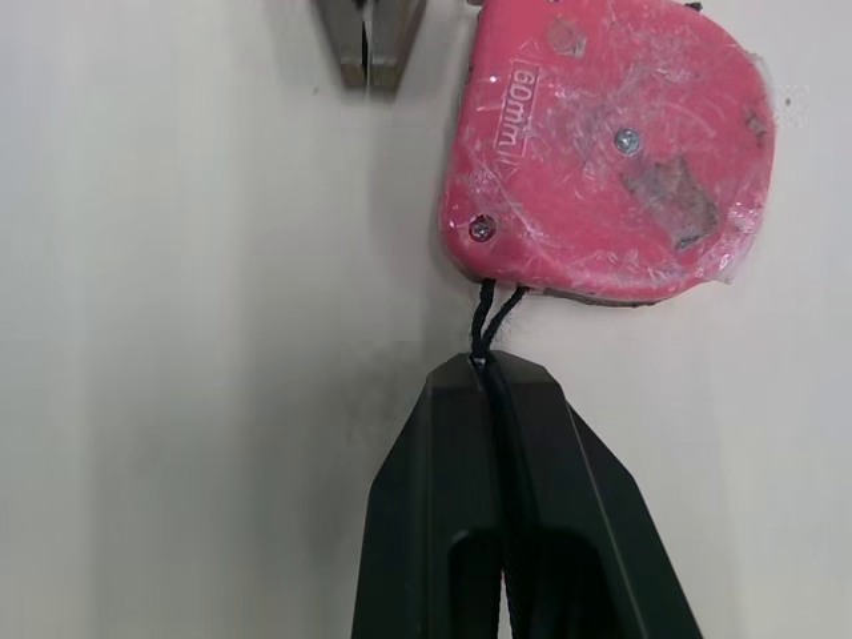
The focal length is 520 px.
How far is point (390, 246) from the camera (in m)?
0.104
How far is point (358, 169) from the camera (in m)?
0.106
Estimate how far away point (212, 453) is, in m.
0.100
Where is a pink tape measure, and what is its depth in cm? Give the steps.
Location: (614, 149)
Endpoints: (460, 117), (768, 178)
Size in the image = √((768 − 460)² + (178 − 117)²) = 314 px
Actual size ≈ 5.9 cm
Depth = focal length × actual size / size in the image = 520 × 5.9 / 314 = 9.8 cm
